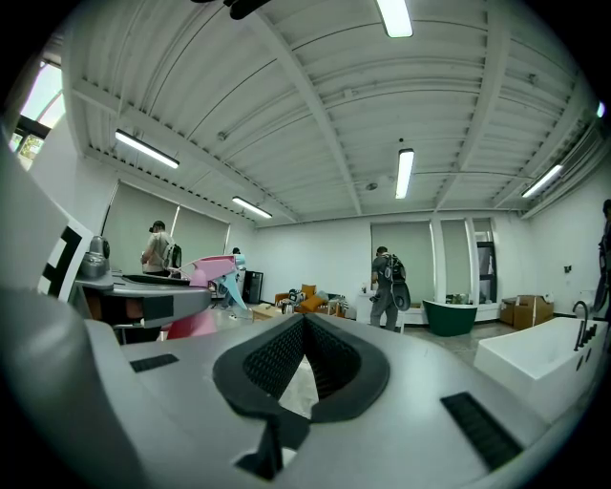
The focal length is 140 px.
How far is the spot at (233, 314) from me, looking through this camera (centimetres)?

285.0 centimetres

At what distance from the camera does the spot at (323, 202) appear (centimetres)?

352.3 centimetres

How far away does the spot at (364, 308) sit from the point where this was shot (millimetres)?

2751 millimetres

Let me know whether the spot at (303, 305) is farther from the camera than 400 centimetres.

no

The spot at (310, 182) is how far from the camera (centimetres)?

273.2 centimetres

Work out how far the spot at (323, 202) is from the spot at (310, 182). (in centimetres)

87.9 centimetres

